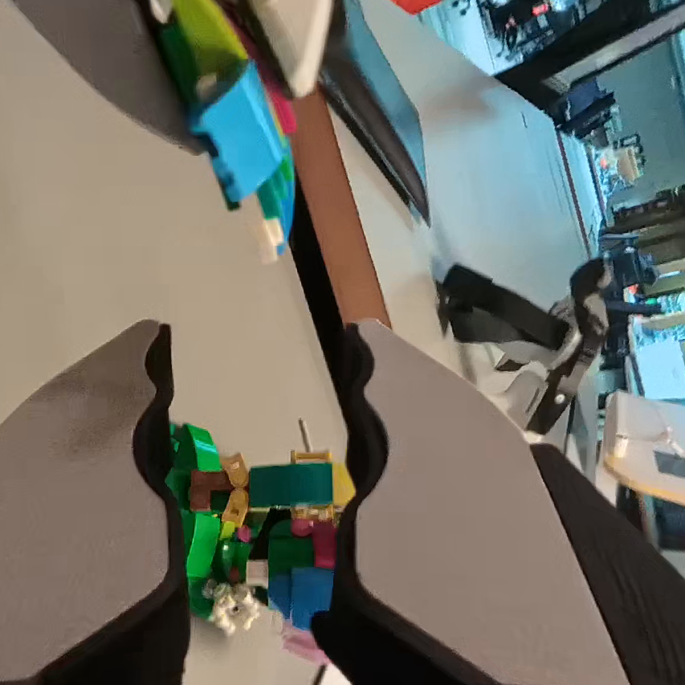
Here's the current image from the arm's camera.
Query: What's the distance from my viewpoint to point column 109, row 70? Report lengths in cm.
Result: 11.5 cm
Query: What's the distance from my viewpoint to point column 376, row 453? Report lengths in cm.
Result: 9.3 cm
Query: What's the distance from my viewpoint to point column 244, row 282? Report lengths in cm.
Result: 36.4 cm
Query: What's the distance from my viewpoint to point column 159, row 116? Report lengths in cm.
Result: 11.3 cm
Query: What's the distance from my viewpoint to point column 300, row 416? Report lengths in cm.
Result: 38.7 cm
Query: What's the distance from my viewpoint to point column 128, row 2? Report lengths in cm.
Result: 11.2 cm
